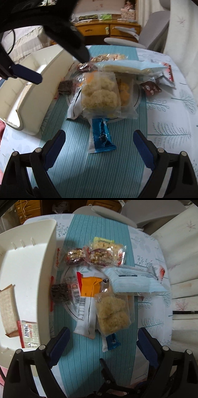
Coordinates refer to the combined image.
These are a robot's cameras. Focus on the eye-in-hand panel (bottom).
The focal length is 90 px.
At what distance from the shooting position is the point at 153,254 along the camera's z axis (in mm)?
347

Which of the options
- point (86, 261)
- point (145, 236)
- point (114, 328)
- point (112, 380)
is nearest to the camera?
point (112, 380)

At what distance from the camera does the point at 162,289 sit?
18.7cm

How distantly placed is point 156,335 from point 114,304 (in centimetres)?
25.7

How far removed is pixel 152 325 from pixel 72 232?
0.43m

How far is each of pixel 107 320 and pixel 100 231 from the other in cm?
30.5

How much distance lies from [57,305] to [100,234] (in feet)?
0.89

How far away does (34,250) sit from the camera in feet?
0.67

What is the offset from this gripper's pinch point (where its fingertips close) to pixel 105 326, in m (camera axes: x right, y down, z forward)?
(0.006, 0.014, 0.050)

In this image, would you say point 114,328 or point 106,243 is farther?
point 106,243

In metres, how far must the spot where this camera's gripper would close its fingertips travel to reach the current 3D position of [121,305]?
0.08

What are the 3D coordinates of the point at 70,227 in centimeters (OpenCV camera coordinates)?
(-10.3, -24.8, 24.4)

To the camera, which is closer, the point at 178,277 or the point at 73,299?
the point at 73,299

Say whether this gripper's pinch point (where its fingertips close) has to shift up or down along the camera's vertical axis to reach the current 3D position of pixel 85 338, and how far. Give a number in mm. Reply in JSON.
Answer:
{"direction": "down", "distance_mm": 58}

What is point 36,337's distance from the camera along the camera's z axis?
17.2 centimetres

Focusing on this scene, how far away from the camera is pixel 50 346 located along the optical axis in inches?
2.74

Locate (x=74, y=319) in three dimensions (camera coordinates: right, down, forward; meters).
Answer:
(-0.061, 0.048, 0.221)

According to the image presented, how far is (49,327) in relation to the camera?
0.20 m

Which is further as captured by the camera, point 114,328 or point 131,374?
point 131,374

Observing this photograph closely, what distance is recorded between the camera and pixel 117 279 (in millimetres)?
171

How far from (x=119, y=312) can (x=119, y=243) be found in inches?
10.15

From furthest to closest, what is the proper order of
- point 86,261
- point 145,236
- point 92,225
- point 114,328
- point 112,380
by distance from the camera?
1. point 145,236
2. point 92,225
3. point 86,261
4. point 114,328
5. point 112,380

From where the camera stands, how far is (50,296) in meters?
0.21

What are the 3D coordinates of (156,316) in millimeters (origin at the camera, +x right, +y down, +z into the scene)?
(217, 62, 303)

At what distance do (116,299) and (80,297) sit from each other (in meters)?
0.08

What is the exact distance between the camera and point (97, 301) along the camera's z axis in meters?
0.19

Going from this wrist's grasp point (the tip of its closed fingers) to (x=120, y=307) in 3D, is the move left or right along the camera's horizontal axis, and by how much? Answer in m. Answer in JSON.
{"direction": "right", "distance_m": 0.038}
